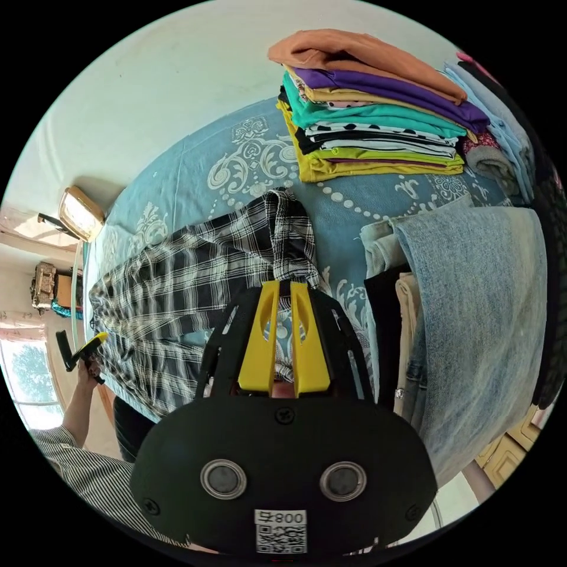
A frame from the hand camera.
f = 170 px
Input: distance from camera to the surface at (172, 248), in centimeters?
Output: 32.2 cm.
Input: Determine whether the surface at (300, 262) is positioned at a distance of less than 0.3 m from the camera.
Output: Yep.
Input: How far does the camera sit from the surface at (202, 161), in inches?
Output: 13.6 in.
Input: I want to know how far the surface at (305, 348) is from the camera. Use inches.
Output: 2.9 in.
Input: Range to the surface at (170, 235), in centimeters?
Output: 32.7 cm.
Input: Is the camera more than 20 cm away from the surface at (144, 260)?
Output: Yep.
